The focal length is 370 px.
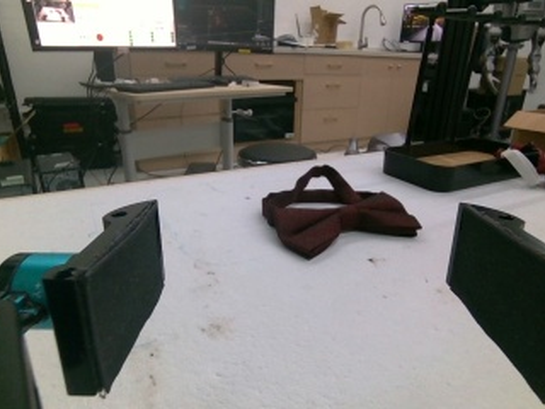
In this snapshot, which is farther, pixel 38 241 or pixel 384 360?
pixel 38 241

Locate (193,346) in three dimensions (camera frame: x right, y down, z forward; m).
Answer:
(-0.040, 0.071, 0.184)

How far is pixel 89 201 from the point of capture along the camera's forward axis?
1.177 ft

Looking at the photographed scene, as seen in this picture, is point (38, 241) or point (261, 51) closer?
point (38, 241)

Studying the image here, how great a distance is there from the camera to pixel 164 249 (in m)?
0.28

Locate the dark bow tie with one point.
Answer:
(339, 218)

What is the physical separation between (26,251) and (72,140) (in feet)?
8.11

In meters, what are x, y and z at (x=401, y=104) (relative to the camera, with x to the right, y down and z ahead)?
(1.172, -0.909, 3.374)

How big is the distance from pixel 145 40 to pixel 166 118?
0.82m

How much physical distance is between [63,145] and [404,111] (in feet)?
9.27

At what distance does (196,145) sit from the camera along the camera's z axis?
205.5 centimetres

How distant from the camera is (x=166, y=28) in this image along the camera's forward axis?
1.66 meters

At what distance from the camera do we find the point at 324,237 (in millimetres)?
279

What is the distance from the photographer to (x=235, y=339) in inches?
7.49

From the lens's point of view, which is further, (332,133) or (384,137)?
(332,133)

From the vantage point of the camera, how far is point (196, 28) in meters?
1.80

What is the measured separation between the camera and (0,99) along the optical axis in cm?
232.4

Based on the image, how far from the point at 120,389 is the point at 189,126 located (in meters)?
1.93
